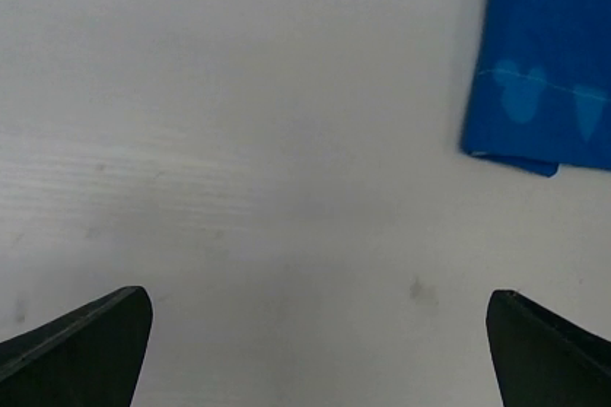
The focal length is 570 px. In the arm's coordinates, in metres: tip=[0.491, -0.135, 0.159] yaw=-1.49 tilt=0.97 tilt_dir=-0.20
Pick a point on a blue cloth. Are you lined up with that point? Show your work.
Blue cloth: pixel (581, 83)
Going straight down, the gripper lands at: (227, 278)
Gap right in the image ≈ 0.205 m
Gap up in the image ≈ 0.112 m
Image right, in the arm's axes = (cos(yaw), sin(yaw)) = (cos(-1.49), sin(-1.49)) = (0.081, -0.997)
Image up, in the arm's axes = (-sin(yaw), cos(yaw)) = (0.997, 0.081)
Move = gap right * image right + gap up * image up = 0.205 * (0.081, -0.997) + 0.112 * (0.997, 0.081) = (0.128, -0.195) m
Goal = tip + move = (0.491, -0.135) + (0.128, -0.195) = (0.619, -0.330) m
Length of the move = sqrt(0.128^2 + (-0.195)^2) = 0.233 m
Lined up (within 0.02 m)? 0.233 >= 0.02, so no
